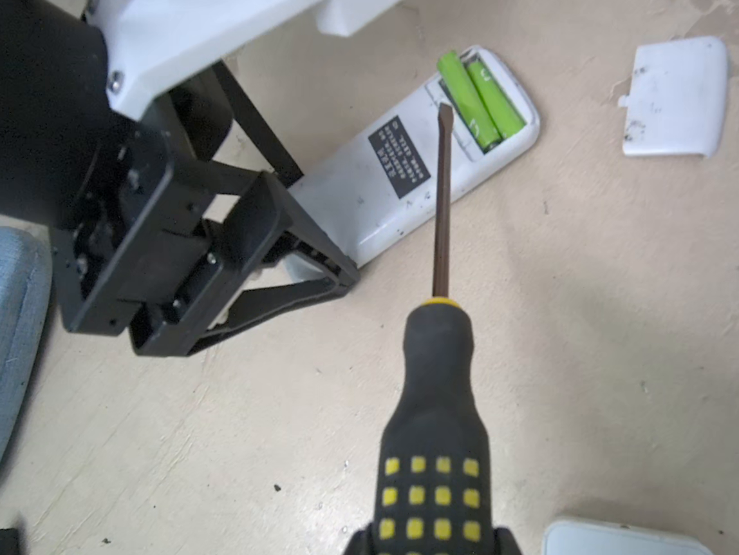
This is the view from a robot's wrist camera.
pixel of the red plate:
can't see any red plate
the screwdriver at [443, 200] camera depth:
0.140 m
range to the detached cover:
0.167 m
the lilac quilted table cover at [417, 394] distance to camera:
not visible
